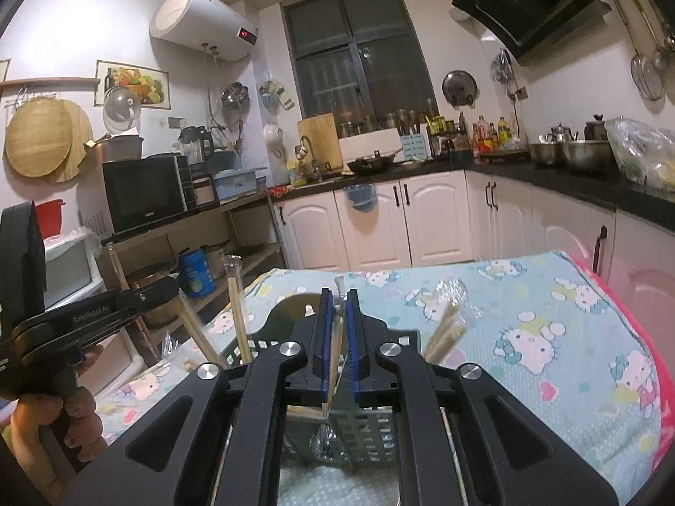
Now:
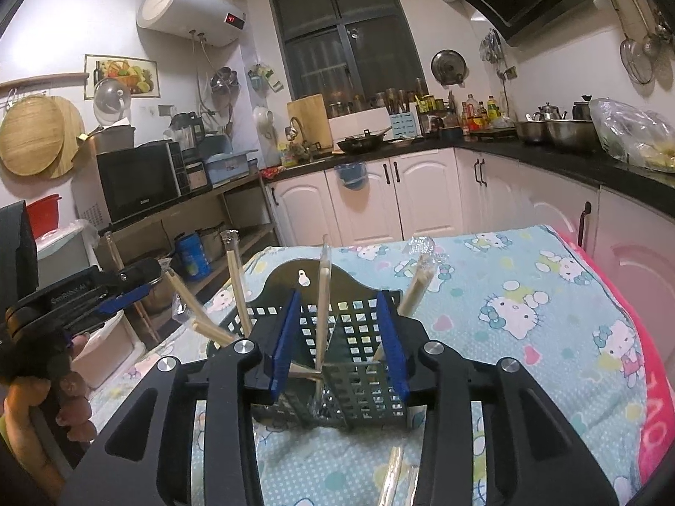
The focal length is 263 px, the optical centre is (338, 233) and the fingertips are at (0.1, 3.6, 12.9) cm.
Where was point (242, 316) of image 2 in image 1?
[242, 348]
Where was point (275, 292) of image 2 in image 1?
[278, 326]
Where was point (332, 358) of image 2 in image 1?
[340, 405]
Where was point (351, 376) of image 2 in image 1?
[360, 423]
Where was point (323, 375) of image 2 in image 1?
[329, 422]
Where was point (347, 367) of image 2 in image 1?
[356, 414]
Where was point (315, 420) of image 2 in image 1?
[317, 460]
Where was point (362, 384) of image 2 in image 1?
[372, 431]
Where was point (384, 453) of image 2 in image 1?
[390, 496]
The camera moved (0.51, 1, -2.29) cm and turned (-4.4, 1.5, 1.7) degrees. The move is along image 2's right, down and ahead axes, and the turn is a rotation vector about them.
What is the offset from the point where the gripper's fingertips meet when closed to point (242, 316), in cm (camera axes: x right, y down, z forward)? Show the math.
In image 1: (242, 348)
Lens distortion: too large to triangulate
Depth by eye: about 25.3 cm
Right of the camera: about -10.1 cm
Down from the camera: about 8.7 cm
Offset = (right, down, depth) - fingertips = (-10.1, 8.7, 25.3) - (0.1, 3.6, 12.9) = (-10.2, 5.1, 12.4) cm
Would closing now pinch that exact spot? no
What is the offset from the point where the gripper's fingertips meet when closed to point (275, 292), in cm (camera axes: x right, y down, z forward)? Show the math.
In image 1: (278, 326)
Lens distortion: too large to triangulate
Depth by eye: about 25.1 cm
Right of the camera: about -6.3 cm
Down from the camera: about 5.9 cm
Offset = (right, down, depth) - fingertips = (-6.3, 5.9, 25.1) - (0.1, 3.6, 12.9) = (-6.4, 2.3, 12.2) cm
Would closing now pinch that exact spot? no
